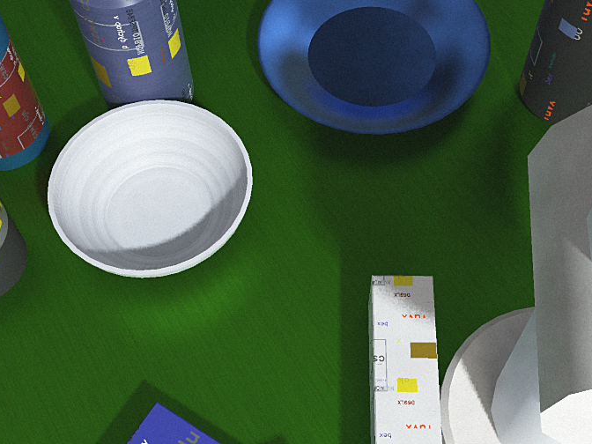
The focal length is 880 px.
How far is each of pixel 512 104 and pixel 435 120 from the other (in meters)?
0.067

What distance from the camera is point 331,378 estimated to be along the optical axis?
1.693 feet

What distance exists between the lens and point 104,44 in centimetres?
52.7

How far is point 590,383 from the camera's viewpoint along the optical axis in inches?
10.95

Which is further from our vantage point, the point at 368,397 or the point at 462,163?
the point at 462,163

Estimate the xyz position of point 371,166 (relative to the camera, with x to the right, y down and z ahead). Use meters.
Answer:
(0.050, -0.037, 0.587)

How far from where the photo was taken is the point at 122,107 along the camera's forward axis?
22.36 inches

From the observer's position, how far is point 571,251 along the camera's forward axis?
30.4 cm

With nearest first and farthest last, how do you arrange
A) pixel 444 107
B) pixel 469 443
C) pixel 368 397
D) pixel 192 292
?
pixel 469 443, pixel 368 397, pixel 192 292, pixel 444 107

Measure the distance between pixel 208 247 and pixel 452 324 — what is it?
15.6 centimetres

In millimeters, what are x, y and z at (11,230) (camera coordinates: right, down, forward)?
(-173, 5, 533)

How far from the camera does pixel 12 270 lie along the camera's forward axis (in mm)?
541

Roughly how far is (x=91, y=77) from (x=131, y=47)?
11.4 centimetres

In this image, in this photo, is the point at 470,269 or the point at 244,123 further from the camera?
the point at 244,123

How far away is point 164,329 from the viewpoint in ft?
1.751

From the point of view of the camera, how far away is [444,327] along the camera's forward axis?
20.86 inches

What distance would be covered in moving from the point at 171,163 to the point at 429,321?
209mm

